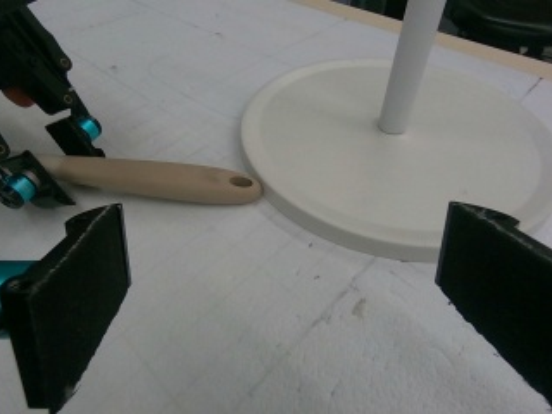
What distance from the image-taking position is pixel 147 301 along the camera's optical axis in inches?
6.90

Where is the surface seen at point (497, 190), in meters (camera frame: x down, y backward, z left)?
(-0.009, -0.219, -0.123)

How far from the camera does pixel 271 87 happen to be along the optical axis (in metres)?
0.297

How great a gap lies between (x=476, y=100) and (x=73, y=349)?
30.3 cm

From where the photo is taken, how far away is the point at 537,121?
0.267 metres

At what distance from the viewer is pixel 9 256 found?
189 millimetres

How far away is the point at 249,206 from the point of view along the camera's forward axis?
22.1cm

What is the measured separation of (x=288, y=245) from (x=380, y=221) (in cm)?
4.9

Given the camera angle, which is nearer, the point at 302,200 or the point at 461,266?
the point at 461,266

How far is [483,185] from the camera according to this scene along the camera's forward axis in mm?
222

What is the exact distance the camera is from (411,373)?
0.520ft

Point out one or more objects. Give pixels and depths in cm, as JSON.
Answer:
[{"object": "pale wooden handle", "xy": [154, 180], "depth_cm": 21.0}]

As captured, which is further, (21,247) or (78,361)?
(21,247)

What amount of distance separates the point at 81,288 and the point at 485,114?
28.3 centimetres

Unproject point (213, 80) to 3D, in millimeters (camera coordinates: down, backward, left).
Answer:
(-111, -325, 56)

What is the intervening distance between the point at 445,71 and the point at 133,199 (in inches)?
10.38

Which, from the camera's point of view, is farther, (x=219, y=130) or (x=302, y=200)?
(x=219, y=130)

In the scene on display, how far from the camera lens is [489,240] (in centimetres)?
8.6
